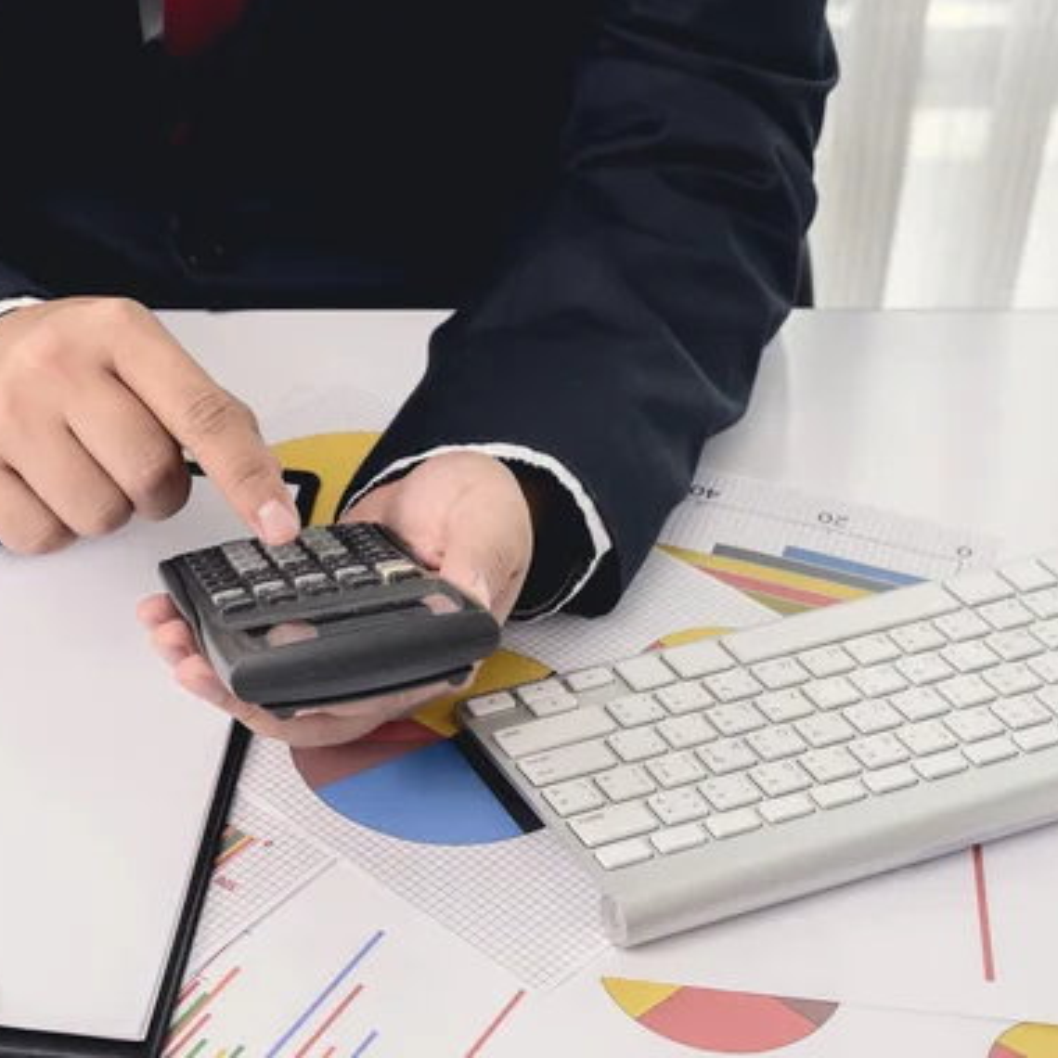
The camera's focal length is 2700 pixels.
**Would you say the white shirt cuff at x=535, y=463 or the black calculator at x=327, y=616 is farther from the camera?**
white shirt cuff

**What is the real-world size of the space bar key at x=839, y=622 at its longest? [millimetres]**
90

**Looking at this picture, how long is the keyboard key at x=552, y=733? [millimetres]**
43

